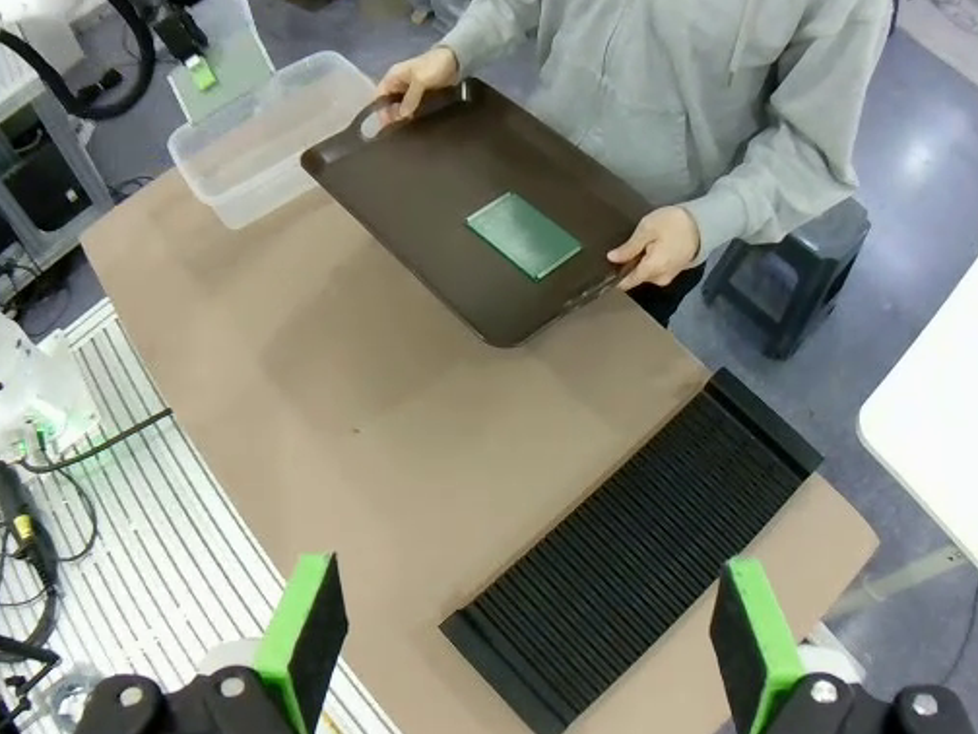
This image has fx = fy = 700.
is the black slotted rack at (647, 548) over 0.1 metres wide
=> yes
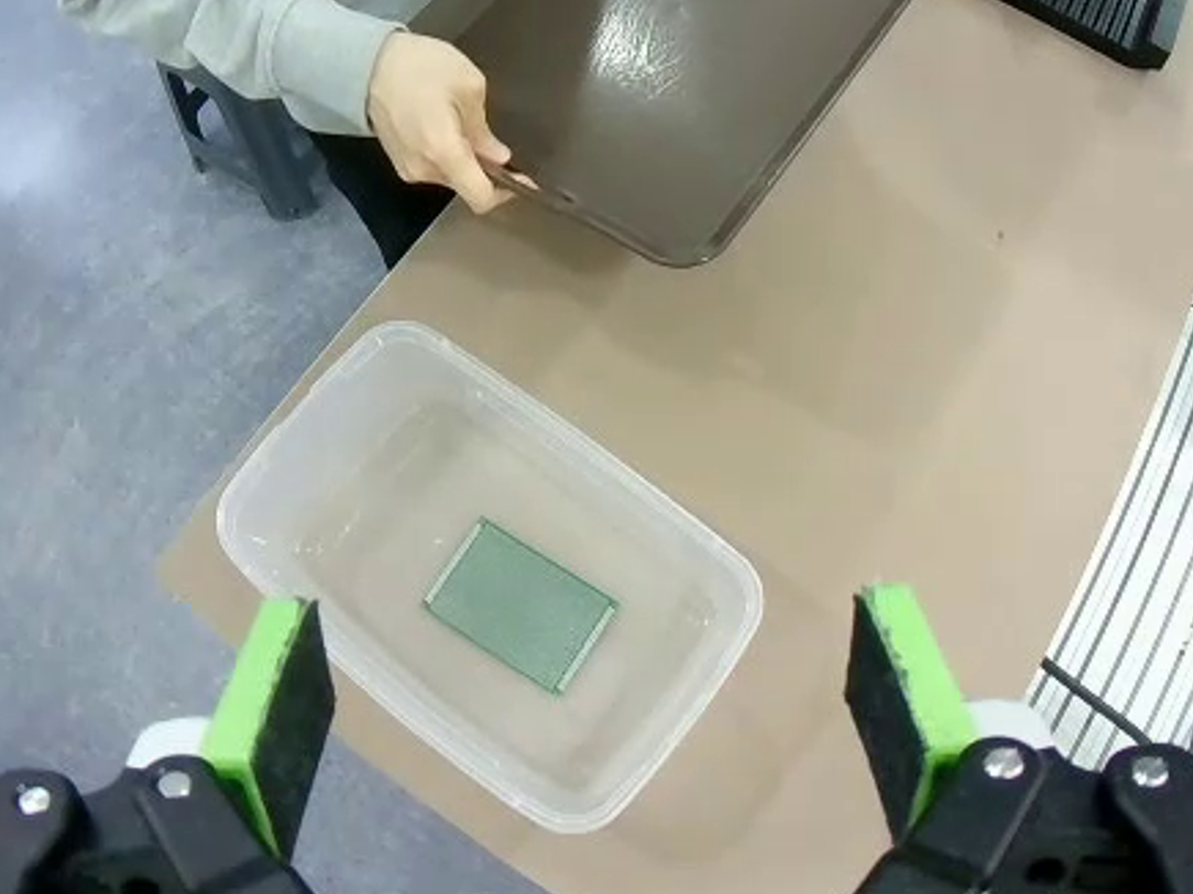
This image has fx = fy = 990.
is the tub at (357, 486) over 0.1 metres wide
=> yes
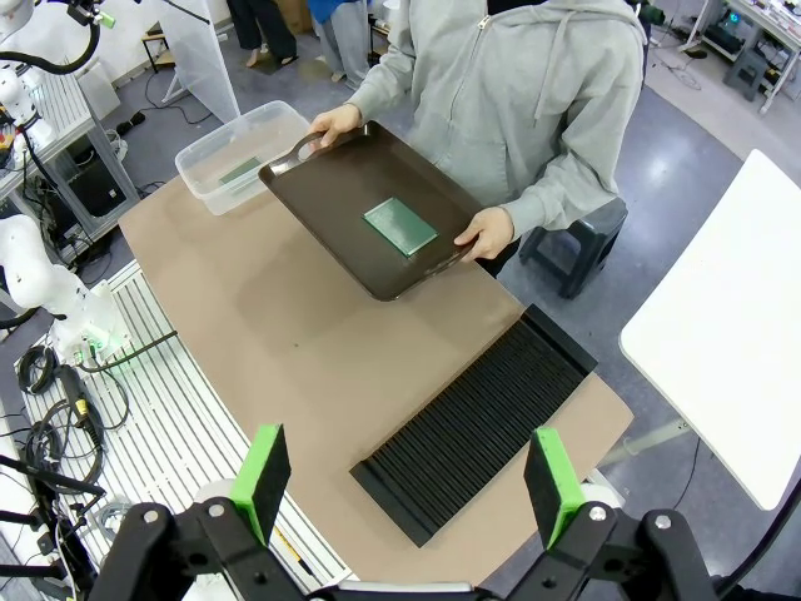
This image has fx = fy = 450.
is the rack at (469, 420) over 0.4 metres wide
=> no
